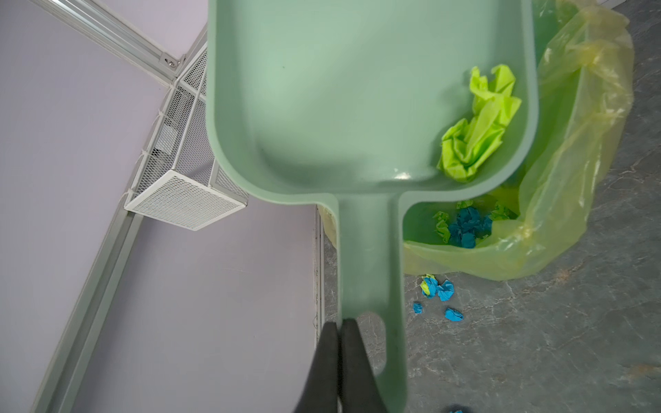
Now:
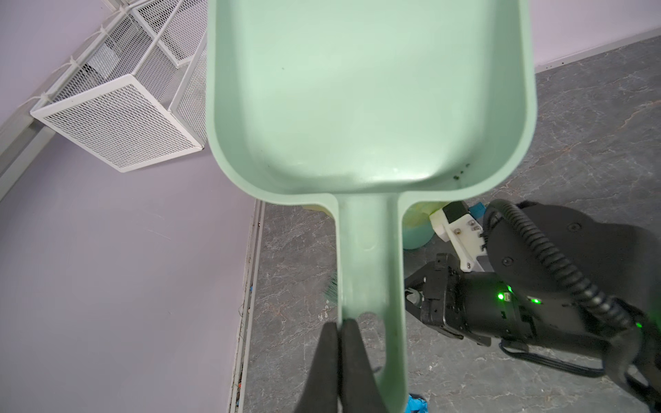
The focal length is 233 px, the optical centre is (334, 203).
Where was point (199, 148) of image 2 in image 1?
[243, 205]
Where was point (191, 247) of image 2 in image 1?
[263, 274]
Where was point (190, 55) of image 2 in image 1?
hidden
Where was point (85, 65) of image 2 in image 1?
[153, 150]
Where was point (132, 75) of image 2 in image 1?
[173, 170]
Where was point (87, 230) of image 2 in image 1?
[182, 281]
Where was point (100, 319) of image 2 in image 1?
[203, 350]
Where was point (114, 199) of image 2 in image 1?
[196, 251]
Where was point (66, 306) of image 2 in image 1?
[178, 345]
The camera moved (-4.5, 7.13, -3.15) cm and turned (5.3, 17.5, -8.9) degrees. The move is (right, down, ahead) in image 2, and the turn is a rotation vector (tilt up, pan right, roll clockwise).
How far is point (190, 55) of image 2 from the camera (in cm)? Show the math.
In image 1: hidden, so can't triangulate
Depth ≈ 46.5 cm
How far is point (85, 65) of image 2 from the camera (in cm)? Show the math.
In image 1: (153, 150)
Lens distortion: small, but non-square pixels can throw off triangulation
Depth ≈ 31.4 cm
